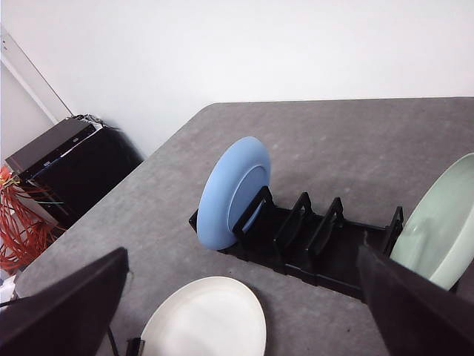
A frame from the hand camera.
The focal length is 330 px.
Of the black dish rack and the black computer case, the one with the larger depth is the black computer case.
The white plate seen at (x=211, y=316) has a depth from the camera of 0.519 m.
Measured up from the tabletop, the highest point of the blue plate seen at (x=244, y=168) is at 0.186 m.
